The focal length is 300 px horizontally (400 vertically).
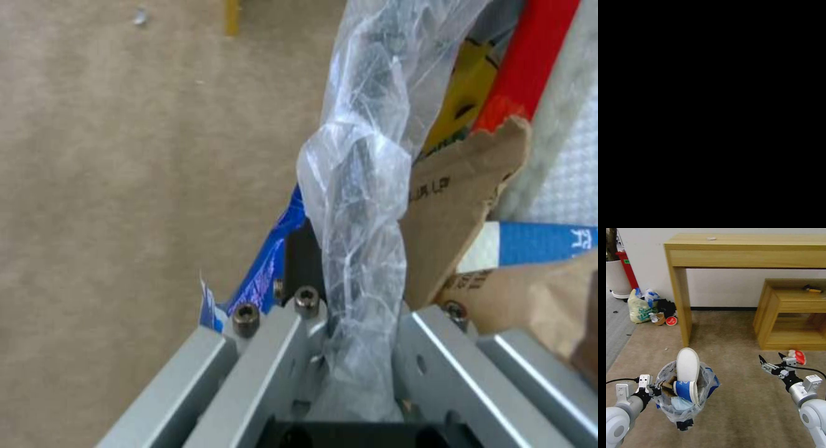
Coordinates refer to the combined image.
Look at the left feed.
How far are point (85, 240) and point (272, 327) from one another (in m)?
0.456

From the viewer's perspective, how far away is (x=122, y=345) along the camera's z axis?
39.6 cm

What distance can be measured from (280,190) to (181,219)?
15.7 centimetres

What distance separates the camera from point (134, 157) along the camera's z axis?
1.591 feet

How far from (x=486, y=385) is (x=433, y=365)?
0.049 feet

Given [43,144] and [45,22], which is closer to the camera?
[43,144]

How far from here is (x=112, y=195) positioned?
1.504 ft

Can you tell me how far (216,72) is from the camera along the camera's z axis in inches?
22.49

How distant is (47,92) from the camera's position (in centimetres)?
50.4

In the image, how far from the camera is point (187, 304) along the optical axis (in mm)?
424

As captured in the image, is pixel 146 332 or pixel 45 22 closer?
pixel 146 332

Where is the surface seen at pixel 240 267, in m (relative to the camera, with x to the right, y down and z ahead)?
(-0.086, 0.046, 0.451)

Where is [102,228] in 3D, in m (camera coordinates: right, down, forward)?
(-0.285, 0.002, 0.441)

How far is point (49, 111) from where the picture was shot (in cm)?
49.3

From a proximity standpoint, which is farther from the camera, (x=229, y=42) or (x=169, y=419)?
(x=229, y=42)

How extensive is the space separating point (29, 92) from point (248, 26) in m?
0.392

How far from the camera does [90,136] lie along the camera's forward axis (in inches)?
19.21

